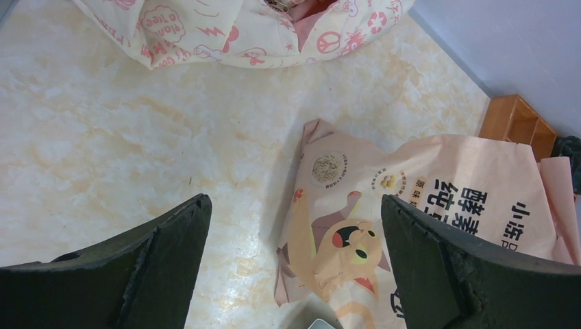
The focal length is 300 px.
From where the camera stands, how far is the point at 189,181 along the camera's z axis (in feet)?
1.14

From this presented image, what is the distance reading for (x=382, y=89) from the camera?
46.9 cm

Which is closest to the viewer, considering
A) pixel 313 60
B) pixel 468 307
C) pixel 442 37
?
pixel 468 307

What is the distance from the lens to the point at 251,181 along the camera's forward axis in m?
0.38

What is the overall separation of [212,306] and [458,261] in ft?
1.19

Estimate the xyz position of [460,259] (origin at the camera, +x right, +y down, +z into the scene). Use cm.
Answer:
(4.5, 2.6, 7.9)

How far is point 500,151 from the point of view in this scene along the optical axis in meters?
0.27

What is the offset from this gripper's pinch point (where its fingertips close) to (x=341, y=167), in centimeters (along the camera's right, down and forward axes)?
(5.3, -1.6, 19.4)

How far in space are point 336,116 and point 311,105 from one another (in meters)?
0.04

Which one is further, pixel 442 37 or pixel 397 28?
pixel 442 37

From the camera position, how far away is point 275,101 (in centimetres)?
39.0

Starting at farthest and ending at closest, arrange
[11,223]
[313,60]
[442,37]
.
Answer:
[442,37] > [313,60] > [11,223]

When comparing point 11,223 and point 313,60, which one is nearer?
point 11,223

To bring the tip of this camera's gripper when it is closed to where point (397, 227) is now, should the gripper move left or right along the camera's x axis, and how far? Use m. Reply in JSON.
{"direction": "right", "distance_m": 0.044}

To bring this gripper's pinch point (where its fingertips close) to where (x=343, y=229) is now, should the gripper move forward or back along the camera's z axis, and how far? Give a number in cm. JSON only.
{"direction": "forward", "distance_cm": 17.7}

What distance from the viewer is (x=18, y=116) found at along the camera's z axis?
0.28m

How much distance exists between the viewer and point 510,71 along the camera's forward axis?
0.54 meters

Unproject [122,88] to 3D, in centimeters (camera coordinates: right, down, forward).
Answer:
(-18.3, -8.0, 31.2)

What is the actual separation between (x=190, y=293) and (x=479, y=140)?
28.4 cm

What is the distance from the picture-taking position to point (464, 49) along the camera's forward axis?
1.754ft

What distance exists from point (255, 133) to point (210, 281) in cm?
19.5

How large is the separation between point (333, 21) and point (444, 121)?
1.030 ft

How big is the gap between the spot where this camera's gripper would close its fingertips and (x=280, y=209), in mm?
260

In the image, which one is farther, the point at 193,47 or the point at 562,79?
the point at 562,79

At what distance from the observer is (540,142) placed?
2.099ft

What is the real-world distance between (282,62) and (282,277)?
0.28 meters

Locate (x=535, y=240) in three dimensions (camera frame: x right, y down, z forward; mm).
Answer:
(202, 64, 246)
